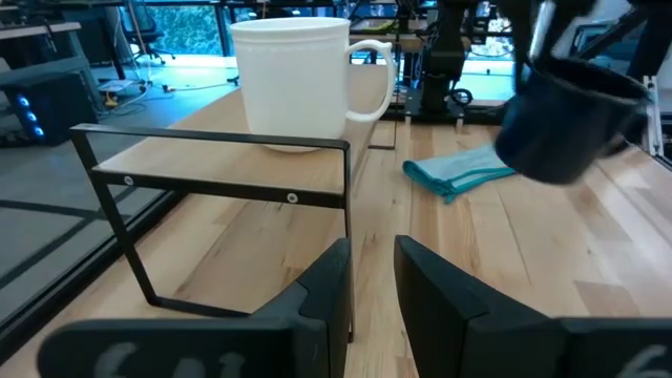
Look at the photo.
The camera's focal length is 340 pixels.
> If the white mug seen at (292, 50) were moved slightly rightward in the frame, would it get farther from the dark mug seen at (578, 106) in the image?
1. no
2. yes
1.
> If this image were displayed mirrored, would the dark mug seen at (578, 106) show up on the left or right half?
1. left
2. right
1.
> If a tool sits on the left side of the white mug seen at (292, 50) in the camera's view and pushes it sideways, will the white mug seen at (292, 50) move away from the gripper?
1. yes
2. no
2.
